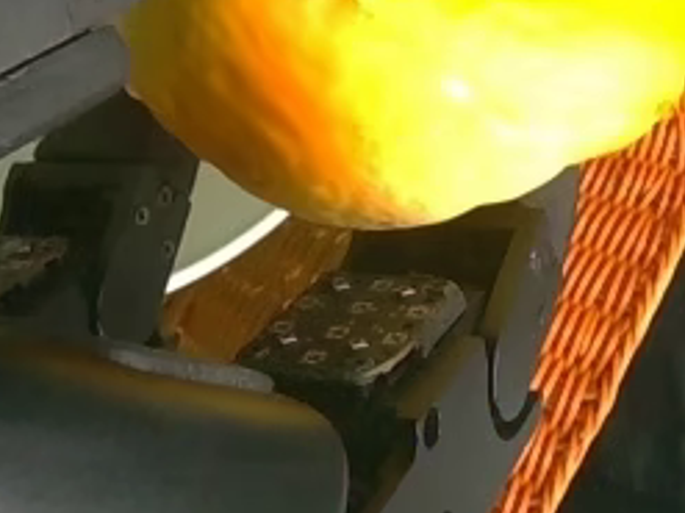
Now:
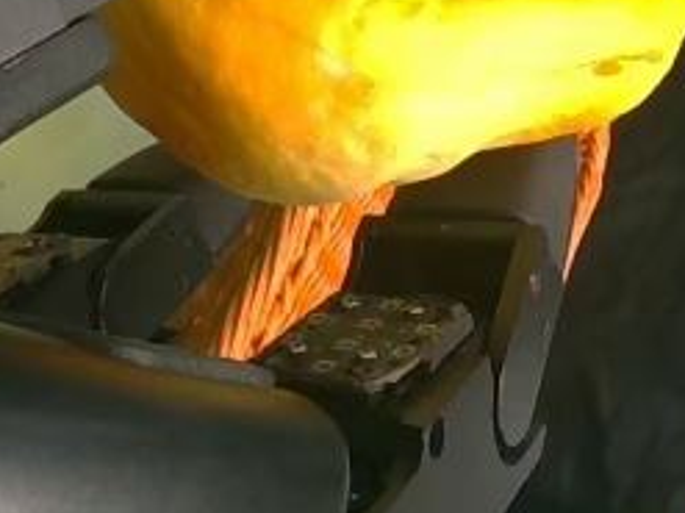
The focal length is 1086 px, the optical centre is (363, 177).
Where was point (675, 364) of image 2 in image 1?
out of view
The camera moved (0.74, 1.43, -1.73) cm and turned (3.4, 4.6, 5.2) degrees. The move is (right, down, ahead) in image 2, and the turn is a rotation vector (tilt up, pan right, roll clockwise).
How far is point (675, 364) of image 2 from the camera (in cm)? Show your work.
Same point in image 1: out of view, so can't triangulate
Depth by eye ≈ 86.9 cm
